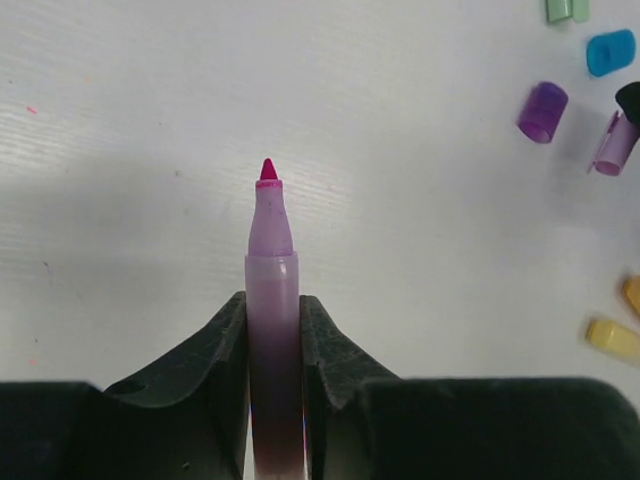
Q: What's the camera depth reading for the pastel pen seen at (272,264)? A rough figure will do.
A: 11 centimeters.
Q: Would the purple cap seen at (539,117) make it through a 1.1 centimeters-wide passage? Reply YES or NO.
A: NO.
Q: What's the range from the camera to the purple cap seen at (539,117)? A rough figure will do.
A: 28 centimeters.
